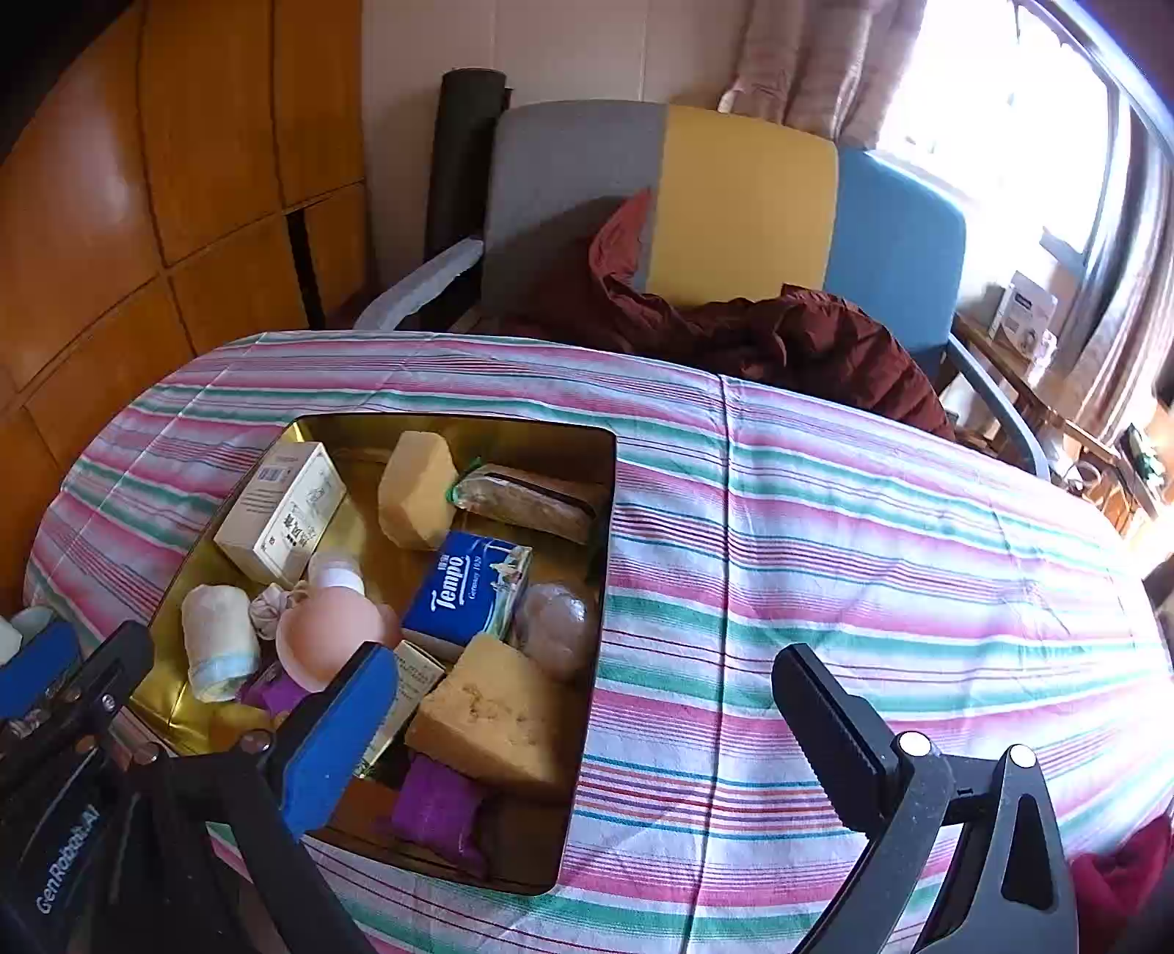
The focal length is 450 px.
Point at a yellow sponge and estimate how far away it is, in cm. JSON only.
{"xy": [417, 478], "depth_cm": 25.2}
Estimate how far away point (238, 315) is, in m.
0.723
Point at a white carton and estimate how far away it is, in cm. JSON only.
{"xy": [275, 525], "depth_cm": 24.3}
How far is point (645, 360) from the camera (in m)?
0.479
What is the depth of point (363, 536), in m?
0.301
